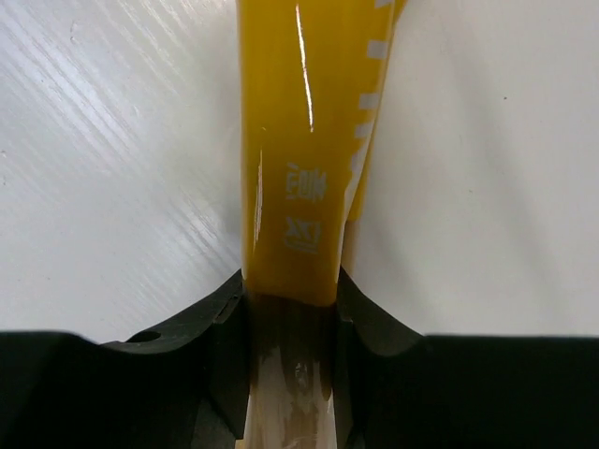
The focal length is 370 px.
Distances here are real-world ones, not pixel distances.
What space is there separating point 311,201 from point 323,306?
33 mm

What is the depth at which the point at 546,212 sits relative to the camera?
0.17m

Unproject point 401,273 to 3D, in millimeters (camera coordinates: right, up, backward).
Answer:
(46, -25, -179)

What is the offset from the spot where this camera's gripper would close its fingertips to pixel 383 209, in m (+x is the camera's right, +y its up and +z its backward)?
(0.039, 0.025, -0.012)

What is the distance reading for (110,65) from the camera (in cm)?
12.4

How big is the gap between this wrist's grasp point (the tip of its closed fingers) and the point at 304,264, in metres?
0.04

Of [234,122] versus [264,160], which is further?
[234,122]

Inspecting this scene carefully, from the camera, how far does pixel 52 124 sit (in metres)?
0.13

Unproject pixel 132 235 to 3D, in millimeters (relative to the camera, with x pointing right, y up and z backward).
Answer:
(-74, -6, -154)

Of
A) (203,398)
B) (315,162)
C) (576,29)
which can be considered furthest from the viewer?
(576,29)

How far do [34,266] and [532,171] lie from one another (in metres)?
0.22

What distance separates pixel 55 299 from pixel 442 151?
0.18 meters

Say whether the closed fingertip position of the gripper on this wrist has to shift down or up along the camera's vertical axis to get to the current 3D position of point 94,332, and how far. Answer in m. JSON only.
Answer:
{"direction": "down", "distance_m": 0.034}

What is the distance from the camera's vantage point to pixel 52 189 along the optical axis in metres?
0.14

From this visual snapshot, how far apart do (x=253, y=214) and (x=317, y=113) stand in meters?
0.04

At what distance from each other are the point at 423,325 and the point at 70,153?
0.18 metres

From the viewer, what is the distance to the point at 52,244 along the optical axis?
152 mm

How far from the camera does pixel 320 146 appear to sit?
0.332ft

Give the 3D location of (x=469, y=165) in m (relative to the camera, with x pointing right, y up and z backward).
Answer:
(0.069, 0.024, -0.156)

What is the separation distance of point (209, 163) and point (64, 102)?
0.05 m

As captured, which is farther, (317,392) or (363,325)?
(317,392)

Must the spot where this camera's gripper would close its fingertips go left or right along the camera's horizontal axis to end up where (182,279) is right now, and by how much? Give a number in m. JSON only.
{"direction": "left", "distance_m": 0.051}

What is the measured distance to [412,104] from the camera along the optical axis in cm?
14.1

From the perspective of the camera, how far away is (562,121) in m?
0.15

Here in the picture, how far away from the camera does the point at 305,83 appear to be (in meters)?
0.10

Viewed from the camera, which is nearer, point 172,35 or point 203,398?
point 203,398

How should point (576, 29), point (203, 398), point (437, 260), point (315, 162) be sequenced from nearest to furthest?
1. point (203, 398)
2. point (315, 162)
3. point (576, 29)
4. point (437, 260)
